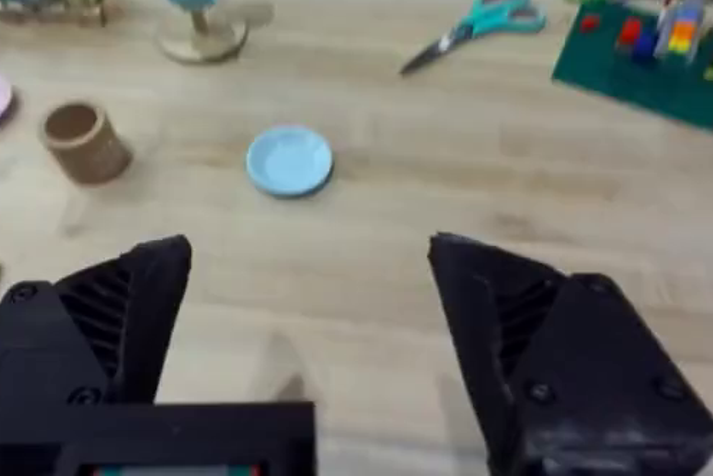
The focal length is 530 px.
- For a two-finger grasp, how wide is the cup at pixel 78,137? Report lengths in metres. Reply in plain English.
- The true width of the cup at pixel 78,137 is 0.054m.
- The cup at pixel 78,137, length end to end? Report lengths in metres. Reply in plain English.
- Judging from the image, the cup at pixel 78,137 is about 0.076m long.
- What's the distance to the cup at pixel 78,137 from the camera position? Report lengths in metres. Reply in plain English.
- The camera depth at the cup at pixel 78,137 is 0.482m.
